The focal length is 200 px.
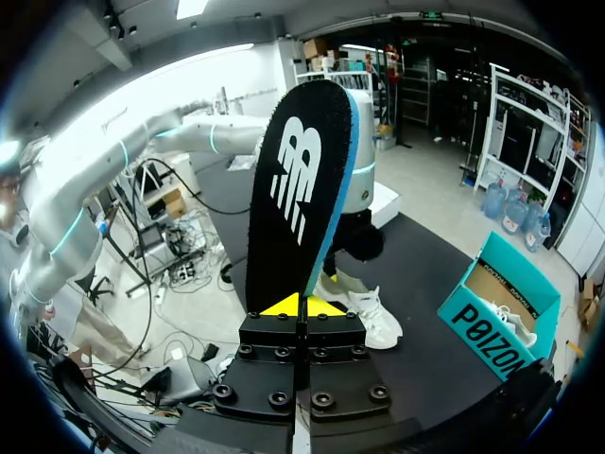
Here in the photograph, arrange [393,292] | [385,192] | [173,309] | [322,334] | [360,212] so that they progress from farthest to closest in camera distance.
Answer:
[173,309], [385,192], [393,292], [360,212], [322,334]

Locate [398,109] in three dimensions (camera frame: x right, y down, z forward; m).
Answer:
(1.791, -2.170, 3.064)

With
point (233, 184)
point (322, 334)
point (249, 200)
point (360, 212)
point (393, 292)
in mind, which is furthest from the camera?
point (233, 184)

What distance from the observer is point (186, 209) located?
2519 millimetres

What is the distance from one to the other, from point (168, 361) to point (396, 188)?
9.781 ft

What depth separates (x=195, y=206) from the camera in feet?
8.500

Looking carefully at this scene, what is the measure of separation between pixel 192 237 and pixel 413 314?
215.3 centimetres

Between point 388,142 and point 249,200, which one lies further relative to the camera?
point 388,142

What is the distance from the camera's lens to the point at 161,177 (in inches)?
148.60

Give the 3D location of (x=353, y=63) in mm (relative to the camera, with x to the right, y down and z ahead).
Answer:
(885, -2900, 2715)

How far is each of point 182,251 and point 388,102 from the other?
12.378 feet

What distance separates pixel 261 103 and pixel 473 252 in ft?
15.220

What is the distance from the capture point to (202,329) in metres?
1.232

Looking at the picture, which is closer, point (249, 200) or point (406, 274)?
point (406, 274)

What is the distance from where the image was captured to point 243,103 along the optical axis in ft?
11.679

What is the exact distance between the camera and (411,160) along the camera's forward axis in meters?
2.879

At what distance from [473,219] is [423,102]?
4307 millimetres

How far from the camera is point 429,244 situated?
628mm

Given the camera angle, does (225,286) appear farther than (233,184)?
Yes

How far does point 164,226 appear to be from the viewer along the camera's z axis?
199.7cm

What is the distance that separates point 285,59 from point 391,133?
3258 millimetres

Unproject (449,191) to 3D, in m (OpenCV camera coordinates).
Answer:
(1.919, -0.418, 2.121)

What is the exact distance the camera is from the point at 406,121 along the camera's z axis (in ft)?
15.714
